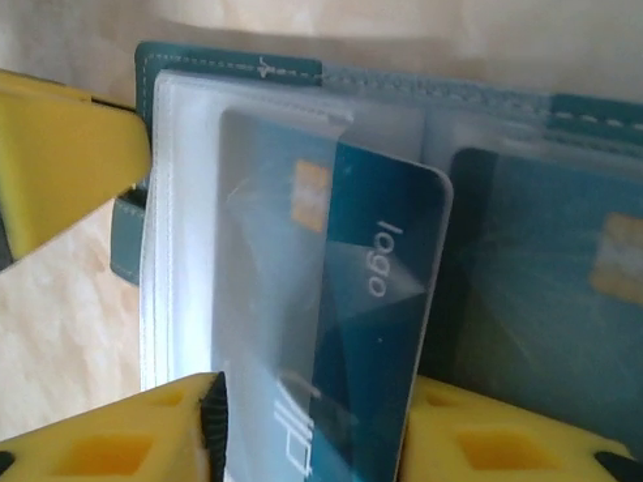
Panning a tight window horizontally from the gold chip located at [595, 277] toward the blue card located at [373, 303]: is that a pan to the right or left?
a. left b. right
a.
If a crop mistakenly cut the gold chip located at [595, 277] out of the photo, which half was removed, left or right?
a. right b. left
a.
